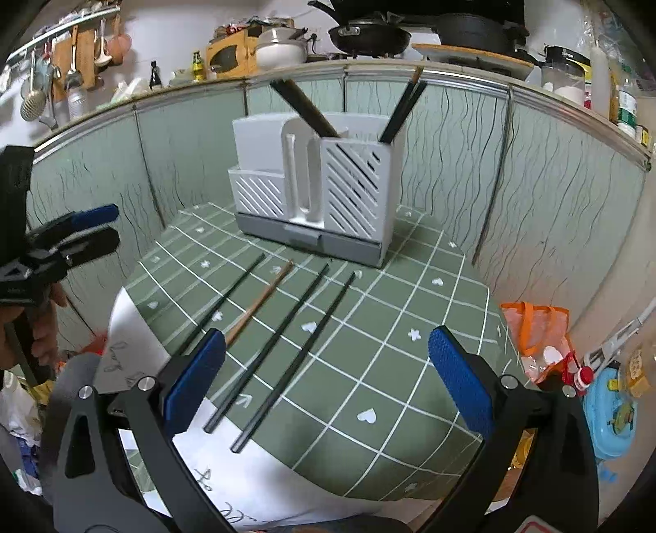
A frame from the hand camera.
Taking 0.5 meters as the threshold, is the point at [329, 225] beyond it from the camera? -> no
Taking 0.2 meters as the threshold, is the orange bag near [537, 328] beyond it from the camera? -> yes
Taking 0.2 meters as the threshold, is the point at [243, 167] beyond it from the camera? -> yes
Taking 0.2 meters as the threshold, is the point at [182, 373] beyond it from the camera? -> no
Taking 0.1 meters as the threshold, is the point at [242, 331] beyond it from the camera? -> yes
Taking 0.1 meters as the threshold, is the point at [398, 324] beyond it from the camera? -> yes
